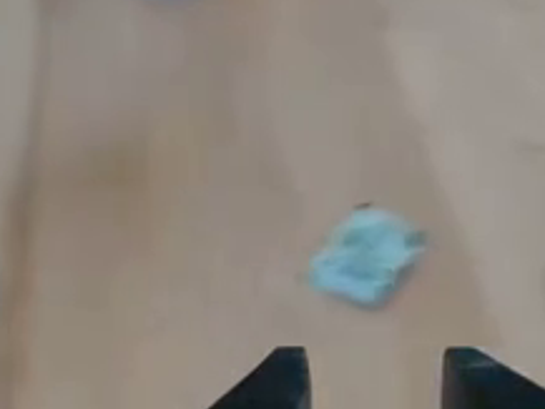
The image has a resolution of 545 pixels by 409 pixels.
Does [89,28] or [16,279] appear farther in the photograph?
[89,28]

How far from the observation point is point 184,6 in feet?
1.532

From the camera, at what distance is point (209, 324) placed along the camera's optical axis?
0.307 m

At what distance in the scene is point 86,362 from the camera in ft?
0.940

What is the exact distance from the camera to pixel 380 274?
1.094 feet

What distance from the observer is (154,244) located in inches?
13.08

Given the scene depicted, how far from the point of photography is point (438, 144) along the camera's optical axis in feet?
1.360

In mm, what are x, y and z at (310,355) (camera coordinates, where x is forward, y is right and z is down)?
(305, 14, 57)

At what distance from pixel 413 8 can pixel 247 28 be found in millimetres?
116

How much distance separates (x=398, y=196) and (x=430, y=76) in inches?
4.27

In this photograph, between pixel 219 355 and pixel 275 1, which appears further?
pixel 275 1

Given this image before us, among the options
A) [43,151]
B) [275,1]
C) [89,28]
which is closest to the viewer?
[43,151]

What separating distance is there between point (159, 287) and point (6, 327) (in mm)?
58

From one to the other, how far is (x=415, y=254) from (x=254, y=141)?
0.095 meters

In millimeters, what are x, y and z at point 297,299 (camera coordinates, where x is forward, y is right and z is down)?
(324, 10, 38)

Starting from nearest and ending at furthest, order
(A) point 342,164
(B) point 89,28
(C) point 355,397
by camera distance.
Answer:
(C) point 355,397 → (A) point 342,164 → (B) point 89,28

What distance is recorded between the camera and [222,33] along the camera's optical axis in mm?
452

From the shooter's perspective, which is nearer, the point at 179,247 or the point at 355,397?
the point at 355,397

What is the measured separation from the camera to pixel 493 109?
446mm

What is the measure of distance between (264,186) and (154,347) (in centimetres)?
10.2

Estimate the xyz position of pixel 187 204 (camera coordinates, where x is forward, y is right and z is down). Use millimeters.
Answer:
(352, -37, 0)

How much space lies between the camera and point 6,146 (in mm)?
359

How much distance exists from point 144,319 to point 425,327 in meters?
0.111
